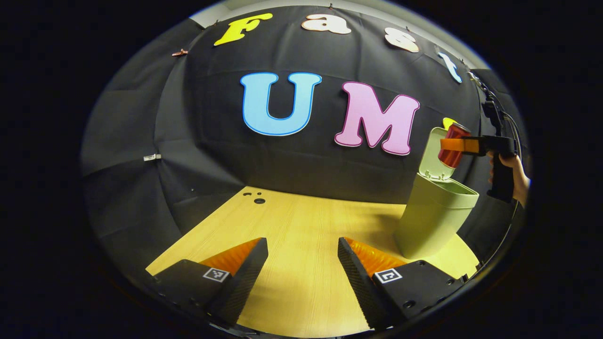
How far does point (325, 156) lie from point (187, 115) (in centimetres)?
72.5

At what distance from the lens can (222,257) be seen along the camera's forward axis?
0.096 metres

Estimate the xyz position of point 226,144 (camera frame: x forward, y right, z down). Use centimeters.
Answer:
(63.5, -35.4, -15.8)

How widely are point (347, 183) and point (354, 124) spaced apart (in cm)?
30.5

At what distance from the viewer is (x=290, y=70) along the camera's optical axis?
1.567 feet

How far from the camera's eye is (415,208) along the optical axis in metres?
0.367

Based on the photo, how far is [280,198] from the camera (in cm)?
73.4

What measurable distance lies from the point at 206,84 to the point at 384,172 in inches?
38.41

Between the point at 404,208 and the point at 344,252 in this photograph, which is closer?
the point at 344,252

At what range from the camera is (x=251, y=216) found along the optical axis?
0.556 m

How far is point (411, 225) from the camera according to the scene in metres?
0.369

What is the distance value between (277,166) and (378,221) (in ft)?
1.789

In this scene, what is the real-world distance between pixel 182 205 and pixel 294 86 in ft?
2.779

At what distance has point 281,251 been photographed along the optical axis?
40.2 cm

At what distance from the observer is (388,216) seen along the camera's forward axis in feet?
2.060

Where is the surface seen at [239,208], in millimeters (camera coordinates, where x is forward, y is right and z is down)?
(601, -270, 168)

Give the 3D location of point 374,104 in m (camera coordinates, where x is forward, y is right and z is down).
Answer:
(0.497, 0.293, -0.321)

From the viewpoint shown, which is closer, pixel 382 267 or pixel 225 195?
pixel 382 267

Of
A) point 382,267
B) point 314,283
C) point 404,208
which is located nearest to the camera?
point 382,267

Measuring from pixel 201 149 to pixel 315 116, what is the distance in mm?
581

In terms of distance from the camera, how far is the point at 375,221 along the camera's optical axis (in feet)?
1.953

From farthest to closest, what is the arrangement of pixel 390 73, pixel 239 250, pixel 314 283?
1. pixel 390 73
2. pixel 314 283
3. pixel 239 250

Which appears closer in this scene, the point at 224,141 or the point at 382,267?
the point at 382,267
